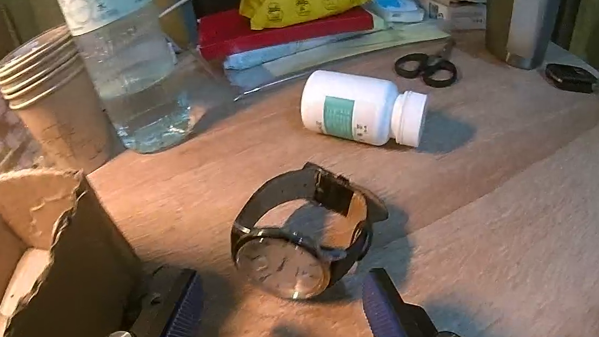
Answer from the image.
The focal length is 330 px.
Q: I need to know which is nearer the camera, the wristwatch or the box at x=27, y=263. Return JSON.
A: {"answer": "wristwatch"}
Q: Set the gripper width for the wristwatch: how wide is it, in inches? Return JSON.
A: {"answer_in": 2.2}
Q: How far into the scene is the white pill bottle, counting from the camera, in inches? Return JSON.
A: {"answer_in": 7.5}
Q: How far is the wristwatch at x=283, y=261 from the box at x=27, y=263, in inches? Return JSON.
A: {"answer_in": 7.1}
